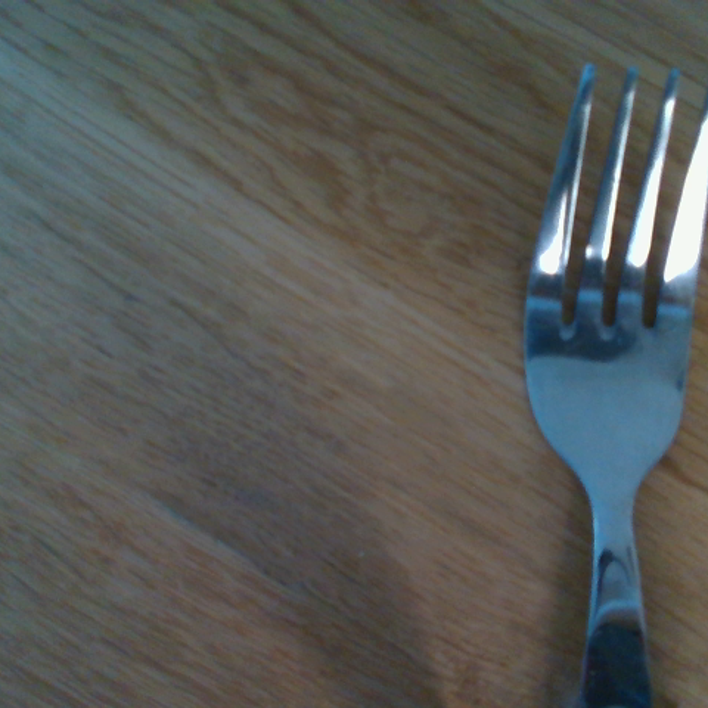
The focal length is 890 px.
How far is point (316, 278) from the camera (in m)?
0.15
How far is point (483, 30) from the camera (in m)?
0.15
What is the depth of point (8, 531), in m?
0.15
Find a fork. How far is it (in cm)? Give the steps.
Pixel: (615, 369)
Opposite edges: (527, 375), (683, 393)
Span in the image = sqrt((683 - 527)^2 + (393 - 375)^2) = 157 px
Actual span ≈ 2.5 cm
Distance from the camera = focal length * actual span / span in the image = 890 * 2.5 / 157 = 14.2 cm
